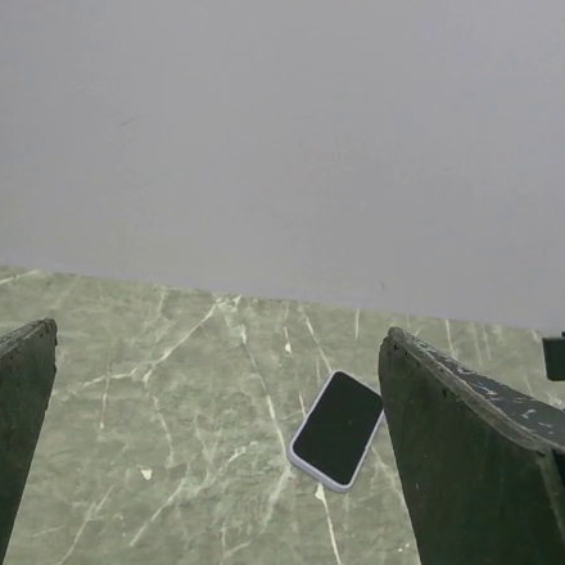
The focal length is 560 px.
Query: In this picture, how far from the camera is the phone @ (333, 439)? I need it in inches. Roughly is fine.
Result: 24
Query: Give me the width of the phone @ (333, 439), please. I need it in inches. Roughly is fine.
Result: 3
